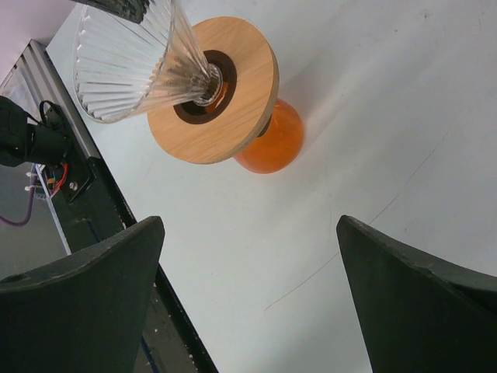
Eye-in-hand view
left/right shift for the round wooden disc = 2.8 cm left
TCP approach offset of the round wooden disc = 9.2 cm
